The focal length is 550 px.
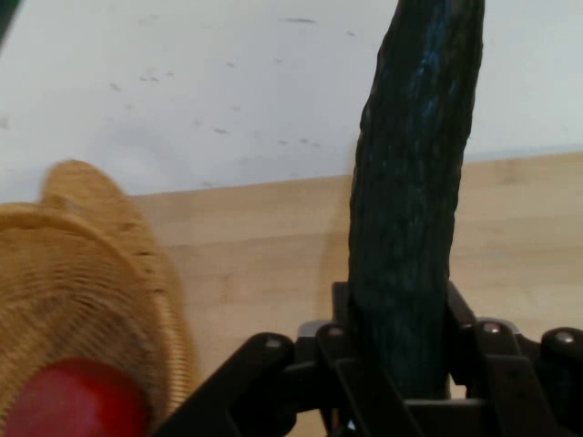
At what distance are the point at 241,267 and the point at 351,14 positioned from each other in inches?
9.60

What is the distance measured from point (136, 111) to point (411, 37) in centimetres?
38.7

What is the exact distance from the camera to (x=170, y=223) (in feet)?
1.407

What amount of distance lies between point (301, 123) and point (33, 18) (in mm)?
309

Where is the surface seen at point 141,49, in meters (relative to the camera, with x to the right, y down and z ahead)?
(-0.139, -0.156, 0.513)

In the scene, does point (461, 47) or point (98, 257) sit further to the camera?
point (98, 257)

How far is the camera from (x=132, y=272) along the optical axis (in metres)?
0.342

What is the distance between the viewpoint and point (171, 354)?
12.08 inches

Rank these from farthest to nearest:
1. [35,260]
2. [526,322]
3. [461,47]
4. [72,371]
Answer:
[35,260] > [526,322] > [72,371] > [461,47]

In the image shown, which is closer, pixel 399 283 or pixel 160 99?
pixel 399 283

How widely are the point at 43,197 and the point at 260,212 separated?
0.490 feet

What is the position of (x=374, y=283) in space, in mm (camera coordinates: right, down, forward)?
(23, 18, 154)

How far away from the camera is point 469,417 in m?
0.108

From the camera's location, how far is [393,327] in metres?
0.153

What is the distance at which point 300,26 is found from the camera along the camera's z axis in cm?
48.7

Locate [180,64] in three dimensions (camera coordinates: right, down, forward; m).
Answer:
(-0.100, -0.139, 0.499)

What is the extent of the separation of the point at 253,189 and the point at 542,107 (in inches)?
8.91

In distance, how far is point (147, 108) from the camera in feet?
1.605

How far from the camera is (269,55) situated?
48.3 cm

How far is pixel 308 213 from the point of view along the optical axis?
41.2 centimetres

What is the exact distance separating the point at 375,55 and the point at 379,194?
0.340 meters

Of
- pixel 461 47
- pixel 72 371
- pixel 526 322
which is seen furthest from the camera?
pixel 526 322

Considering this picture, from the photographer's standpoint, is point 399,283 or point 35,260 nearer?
point 399,283
